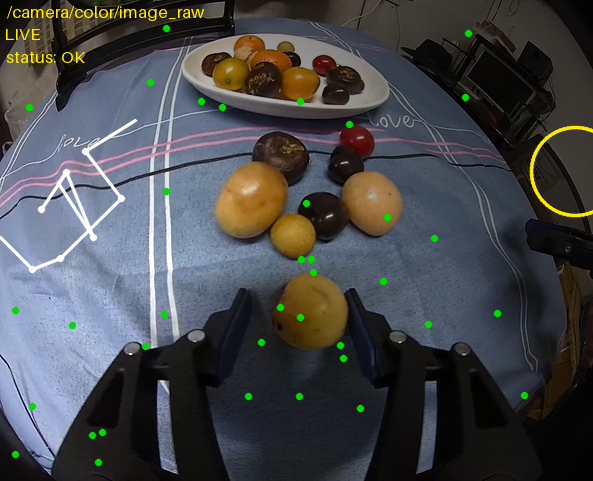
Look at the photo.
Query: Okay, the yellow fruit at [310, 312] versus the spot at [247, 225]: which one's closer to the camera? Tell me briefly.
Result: Should be the yellow fruit at [310, 312].
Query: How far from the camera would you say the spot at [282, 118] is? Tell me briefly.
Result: I'd estimate 199 millimeters.
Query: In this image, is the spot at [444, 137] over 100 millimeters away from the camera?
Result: yes
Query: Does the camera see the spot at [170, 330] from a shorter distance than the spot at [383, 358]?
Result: no
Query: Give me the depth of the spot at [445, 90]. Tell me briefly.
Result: 751 millimeters or so.
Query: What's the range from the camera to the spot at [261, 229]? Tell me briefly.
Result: It's 124 millimeters away.
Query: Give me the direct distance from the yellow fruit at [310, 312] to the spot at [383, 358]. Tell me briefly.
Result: It's about 39 millimeters.
